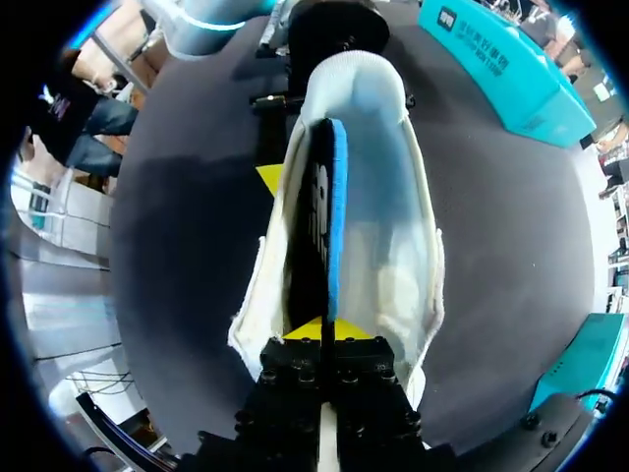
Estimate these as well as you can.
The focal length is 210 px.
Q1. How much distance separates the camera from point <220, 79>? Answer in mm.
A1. Approx. 216 millimetres.

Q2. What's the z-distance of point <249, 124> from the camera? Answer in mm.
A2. Approx. 198 millimetres.

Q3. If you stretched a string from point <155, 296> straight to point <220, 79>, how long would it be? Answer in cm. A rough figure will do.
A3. Approx. 33 centimetres.

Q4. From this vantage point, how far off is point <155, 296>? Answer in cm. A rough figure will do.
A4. Approx. 17 centimetres.

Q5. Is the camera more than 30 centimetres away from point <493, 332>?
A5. No.

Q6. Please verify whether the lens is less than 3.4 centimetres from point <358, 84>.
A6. No.

